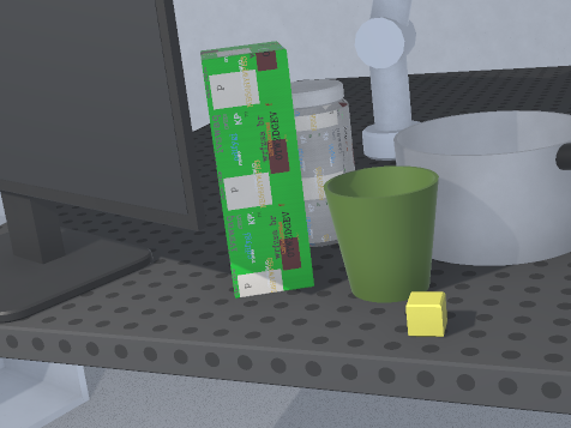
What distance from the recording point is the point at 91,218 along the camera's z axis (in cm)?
98.4

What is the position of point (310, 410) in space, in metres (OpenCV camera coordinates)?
(0.053, 0.420, 1.848)

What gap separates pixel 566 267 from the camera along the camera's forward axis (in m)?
0.686

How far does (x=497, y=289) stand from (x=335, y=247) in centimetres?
17.9

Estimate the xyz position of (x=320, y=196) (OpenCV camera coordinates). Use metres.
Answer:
(0.032, -0.017, 0.782)

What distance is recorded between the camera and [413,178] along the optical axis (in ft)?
2.278

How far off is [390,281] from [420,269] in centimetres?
2.6

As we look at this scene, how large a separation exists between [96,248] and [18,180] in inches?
4.20

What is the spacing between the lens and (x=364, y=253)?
2.132 ft

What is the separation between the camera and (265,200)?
685mm

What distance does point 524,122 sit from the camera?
0.820m

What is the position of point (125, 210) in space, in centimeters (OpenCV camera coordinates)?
(-12.6, -0.3, 67.5)

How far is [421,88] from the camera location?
5.081 feet

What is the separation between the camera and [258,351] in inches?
24.28

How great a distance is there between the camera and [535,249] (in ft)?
2.305
